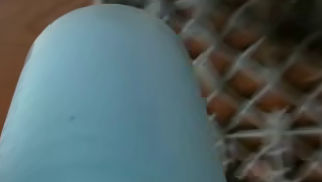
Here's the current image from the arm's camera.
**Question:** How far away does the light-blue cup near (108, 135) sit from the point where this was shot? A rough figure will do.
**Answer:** 7 cm

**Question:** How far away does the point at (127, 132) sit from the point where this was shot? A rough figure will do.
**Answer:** 7 cm

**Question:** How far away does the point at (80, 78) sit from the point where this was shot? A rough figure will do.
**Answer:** 8 cm

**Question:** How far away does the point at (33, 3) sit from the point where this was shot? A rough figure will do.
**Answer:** 53 cm

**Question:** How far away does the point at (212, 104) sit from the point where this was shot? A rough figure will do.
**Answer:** 36 cm

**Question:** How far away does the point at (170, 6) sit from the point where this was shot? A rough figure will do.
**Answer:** 42 cm

